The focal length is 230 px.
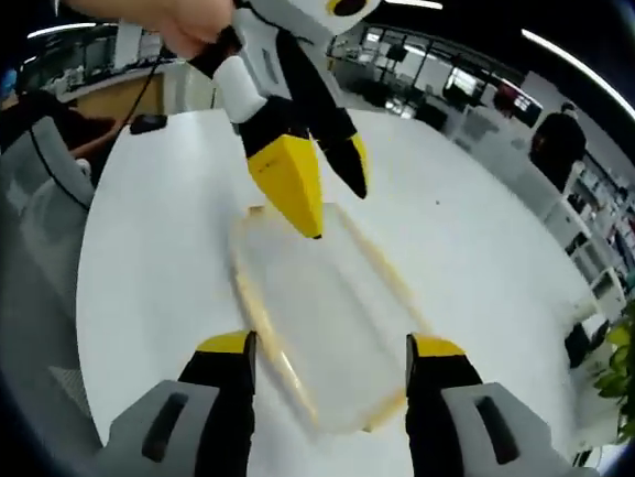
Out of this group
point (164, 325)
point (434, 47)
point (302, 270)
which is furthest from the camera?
point (434, 47)

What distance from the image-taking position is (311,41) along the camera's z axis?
12.4 centimetres

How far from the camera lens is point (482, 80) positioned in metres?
3.080

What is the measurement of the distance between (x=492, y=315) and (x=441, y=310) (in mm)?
100

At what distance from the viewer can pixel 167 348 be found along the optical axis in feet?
0.506

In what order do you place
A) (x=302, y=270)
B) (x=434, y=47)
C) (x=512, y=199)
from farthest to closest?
(x=434, y=47) > (x=512, y=199) > (x=302, y=270)

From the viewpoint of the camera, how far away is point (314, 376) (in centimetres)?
17.2

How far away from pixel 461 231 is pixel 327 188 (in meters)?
0.254

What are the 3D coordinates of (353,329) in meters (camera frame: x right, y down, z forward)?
(0.034, 0.088, 0.209)

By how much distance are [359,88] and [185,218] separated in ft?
17.875

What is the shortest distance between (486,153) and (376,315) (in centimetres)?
96.9

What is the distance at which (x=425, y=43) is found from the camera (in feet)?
11.359

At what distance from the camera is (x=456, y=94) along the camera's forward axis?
3625 mm

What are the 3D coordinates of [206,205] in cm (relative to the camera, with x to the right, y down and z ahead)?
(-14.4, -4.2, 27.6)

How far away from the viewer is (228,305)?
7.82 inches

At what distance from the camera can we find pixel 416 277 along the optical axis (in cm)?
27.1

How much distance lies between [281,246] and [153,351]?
0.176m

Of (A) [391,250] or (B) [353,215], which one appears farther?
(B) [353,215]

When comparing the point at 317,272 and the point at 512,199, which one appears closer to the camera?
the point at 317,272

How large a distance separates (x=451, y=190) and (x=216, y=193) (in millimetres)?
489

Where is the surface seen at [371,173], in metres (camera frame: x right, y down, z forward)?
(0.102, -0.123, 0.422)

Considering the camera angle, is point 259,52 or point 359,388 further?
point 359,388

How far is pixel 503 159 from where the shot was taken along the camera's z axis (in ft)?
2.315
